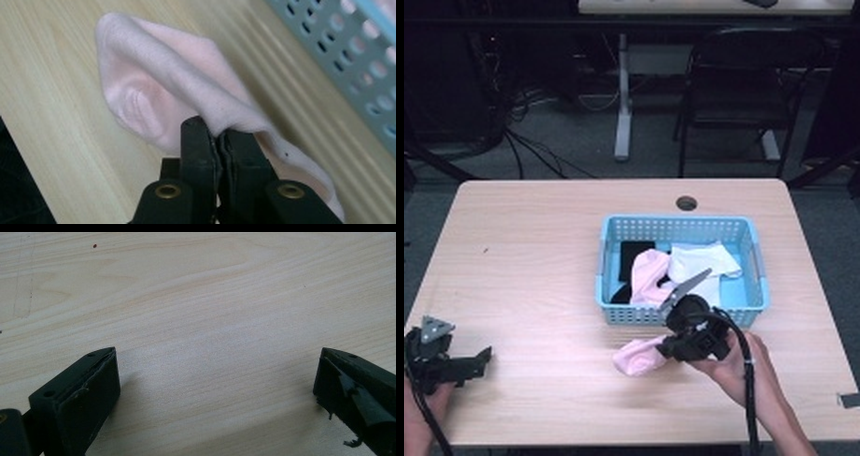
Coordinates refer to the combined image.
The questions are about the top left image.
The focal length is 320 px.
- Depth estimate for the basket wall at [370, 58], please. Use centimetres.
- 14.8 cm
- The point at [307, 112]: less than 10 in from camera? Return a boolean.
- True
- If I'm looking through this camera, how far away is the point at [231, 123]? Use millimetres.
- 100 mm
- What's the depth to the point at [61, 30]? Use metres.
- 0.232 m
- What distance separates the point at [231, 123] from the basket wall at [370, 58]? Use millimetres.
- 88 mm
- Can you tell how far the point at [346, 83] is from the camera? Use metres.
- 0.186 m
